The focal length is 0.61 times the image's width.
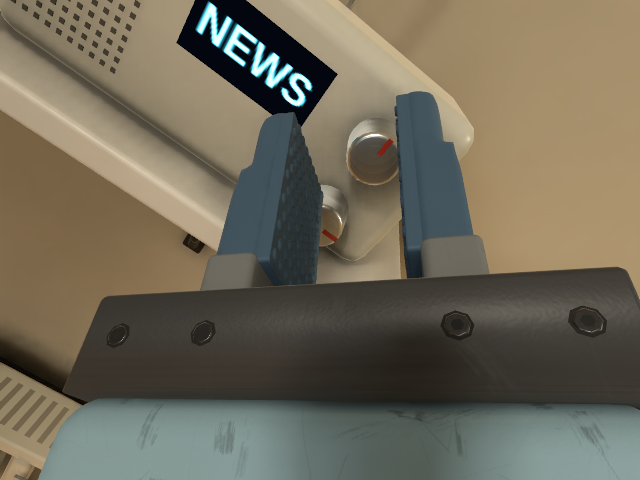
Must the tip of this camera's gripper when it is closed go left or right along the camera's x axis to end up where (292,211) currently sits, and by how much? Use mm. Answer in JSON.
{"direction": "left", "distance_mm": 18}

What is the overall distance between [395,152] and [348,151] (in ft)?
0.059

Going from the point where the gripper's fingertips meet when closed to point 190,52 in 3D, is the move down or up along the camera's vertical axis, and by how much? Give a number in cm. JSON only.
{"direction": "up", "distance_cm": 4.8}

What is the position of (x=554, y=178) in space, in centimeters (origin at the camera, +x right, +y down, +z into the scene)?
(16.9, -4.4, 28.7)

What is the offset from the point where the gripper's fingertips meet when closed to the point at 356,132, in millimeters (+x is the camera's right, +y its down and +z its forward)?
(3, -14, 30)

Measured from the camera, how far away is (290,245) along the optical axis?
3.95 inches

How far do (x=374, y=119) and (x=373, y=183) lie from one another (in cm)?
2.7

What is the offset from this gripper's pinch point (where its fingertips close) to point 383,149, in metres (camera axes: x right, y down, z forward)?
(0.013, -0.006, 0.022)

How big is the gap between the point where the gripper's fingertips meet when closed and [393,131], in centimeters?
3.5

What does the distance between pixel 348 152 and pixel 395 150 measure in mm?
18

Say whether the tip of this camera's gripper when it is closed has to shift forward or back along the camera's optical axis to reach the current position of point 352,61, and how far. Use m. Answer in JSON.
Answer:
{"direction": "forward", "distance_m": 0.027}

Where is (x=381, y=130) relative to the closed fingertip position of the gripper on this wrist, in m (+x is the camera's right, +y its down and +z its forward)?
(0.012, -0.013, 0.023)

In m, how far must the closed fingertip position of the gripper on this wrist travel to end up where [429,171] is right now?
0.043

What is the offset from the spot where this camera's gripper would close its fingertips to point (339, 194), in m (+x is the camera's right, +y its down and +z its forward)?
(-0.002, 0.008, 0.052)

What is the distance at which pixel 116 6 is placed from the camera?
15.8 centimetres

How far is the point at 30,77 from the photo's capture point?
0.161 m

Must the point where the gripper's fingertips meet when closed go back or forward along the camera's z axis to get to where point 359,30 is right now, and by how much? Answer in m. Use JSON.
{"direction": "forward", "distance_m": 0.029}

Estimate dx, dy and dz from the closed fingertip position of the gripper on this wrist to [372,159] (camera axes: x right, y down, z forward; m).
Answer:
(0.009, -0.003, 0.026)

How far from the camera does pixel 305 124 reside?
171 millimetres

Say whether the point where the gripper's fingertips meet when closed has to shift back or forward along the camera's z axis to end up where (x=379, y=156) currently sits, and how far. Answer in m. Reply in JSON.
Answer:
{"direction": "forward", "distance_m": 0.025}
